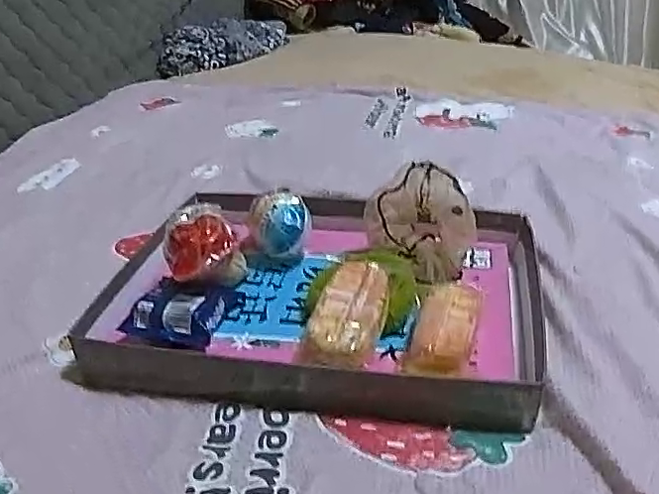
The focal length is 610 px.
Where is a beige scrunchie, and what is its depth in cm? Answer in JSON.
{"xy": [419, 215], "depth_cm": 47.7}
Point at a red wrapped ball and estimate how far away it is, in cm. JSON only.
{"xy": [200, 243], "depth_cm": 39.1}
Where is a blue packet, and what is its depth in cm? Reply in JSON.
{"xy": [176, 313], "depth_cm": 38.6}
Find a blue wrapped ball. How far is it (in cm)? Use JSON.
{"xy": [276, 219], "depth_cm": 46.4}
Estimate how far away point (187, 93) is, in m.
0.921
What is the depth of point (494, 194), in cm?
60.2
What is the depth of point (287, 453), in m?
0.326
